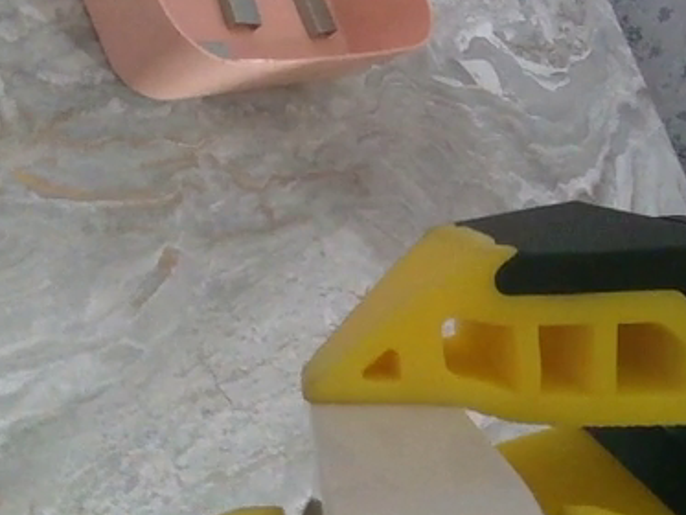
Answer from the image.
Operator: From this vantage point, how far off is pixel column 35, row 10? Answer in a sentence.
Robot: Pixel column 35, row 10 sits about 228 mm away.
Operator: What is the true 3D distance from pixel column 160, row 171 to pixel column 35, row 10? Answer in a sentence.
Robot: That's roughly 59 mm.
Operator: whats closer to the camera pixel column 392, row 247 or pixel column 57, row 503
Tell me briefly.
Robot: Pixel column 57, row 503, it seems.
Operator: pixel column 666, row 208 further than 370 mm from cam
Robot: Yes.
Operator: How far off is pixel column 372, row 370 from whoever took this picture? Tell me briefly.
Robot: About 106 mm from the camera.
Operator: Compute the depth of pixel column 160, row 171 in camera coordinates. Tell me briefly.
Robot: 243 mm or so.
